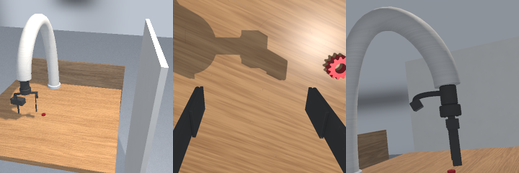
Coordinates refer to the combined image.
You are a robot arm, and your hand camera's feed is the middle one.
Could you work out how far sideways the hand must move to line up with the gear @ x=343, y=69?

0.09 m to the right

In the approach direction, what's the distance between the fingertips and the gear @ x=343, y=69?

0.04 m

